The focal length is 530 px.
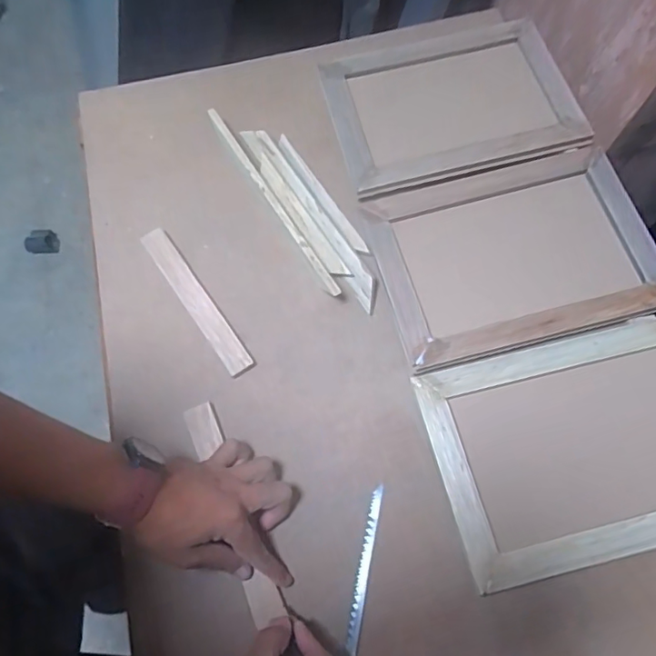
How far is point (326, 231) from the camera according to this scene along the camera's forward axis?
0.618 metres

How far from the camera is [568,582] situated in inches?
19.74

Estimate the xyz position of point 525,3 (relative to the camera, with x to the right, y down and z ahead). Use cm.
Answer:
(29.6, -48.6, 79.8)

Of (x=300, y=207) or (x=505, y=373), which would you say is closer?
(x=505, y=373)

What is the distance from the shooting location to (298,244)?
598 mm

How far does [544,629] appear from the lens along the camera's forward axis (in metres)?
0.488

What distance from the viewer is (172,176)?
657 mm

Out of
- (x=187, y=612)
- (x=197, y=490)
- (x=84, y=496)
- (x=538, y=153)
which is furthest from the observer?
(x=538, y=153)

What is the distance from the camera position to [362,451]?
0.545 meters

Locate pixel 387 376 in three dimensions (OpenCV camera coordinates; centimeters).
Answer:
(6.3, 5.1, 56.5)

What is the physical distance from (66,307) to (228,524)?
3.973 feet

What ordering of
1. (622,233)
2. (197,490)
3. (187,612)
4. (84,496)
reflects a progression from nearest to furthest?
1. (84,496)
2. (197,490)
3. (187,612)
4. (622,233)

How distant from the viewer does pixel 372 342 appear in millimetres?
581

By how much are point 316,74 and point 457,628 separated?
2.144 ft

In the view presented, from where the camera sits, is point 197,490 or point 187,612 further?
point 187,612

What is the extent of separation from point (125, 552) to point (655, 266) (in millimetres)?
627

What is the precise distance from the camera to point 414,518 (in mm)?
531

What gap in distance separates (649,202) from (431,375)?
20.32 inches

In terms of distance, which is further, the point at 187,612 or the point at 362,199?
the point at 362,199

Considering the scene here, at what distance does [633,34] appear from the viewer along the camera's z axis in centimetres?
60.7

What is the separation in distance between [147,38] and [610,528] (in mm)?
1097

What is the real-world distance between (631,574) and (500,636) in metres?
0.137

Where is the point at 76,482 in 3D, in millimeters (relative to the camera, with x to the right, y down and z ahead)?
(-186, 114, 395)
